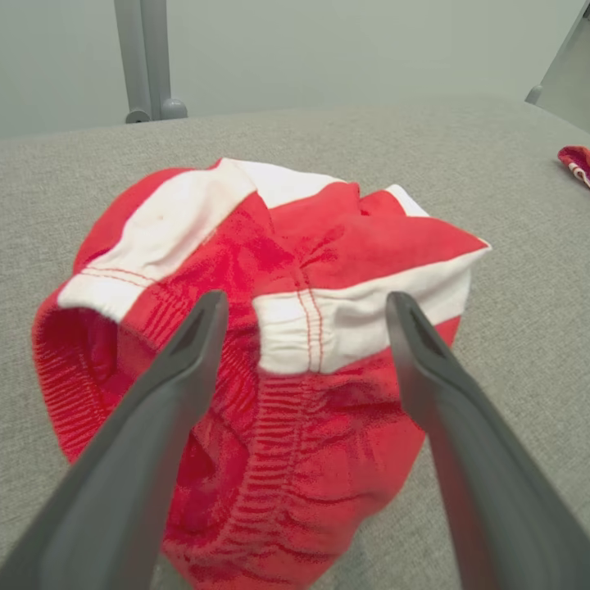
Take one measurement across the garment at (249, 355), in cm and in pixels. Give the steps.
True size ≈ 13.6 cm
Edges: (81, 247), (412, 461)
Size in pixels = sqrt((412 - 81)^2 + (461 - 247)^2) = 394 px
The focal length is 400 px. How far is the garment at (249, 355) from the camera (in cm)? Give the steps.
Distance = focal length * true size / size in pixels = 400 * 13.6 / 394 = 13.8 cm
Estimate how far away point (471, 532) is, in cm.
6.0
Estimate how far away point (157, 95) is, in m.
0.615
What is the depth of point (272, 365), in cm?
10.7
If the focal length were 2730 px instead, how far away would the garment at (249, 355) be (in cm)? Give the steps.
Distance = focal length * true size / size in pixels = 2730 * 13.6 / 394 = 94.2 cm
